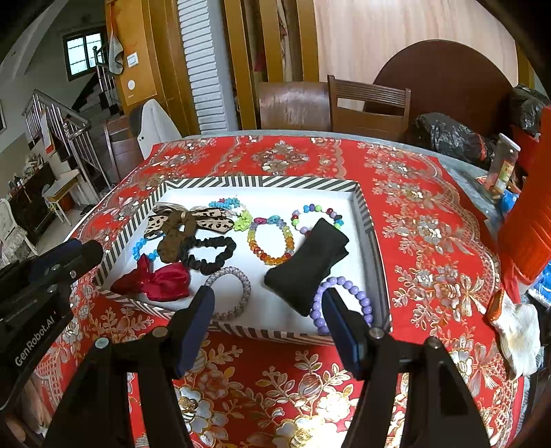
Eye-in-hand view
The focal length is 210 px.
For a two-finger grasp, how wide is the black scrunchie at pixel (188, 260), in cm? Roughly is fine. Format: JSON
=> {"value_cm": 7}
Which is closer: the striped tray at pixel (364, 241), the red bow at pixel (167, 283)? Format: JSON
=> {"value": "red bow"}
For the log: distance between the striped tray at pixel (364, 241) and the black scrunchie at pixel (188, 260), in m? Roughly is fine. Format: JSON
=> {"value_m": 0.21}
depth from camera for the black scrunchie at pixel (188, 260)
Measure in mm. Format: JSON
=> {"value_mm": 235}
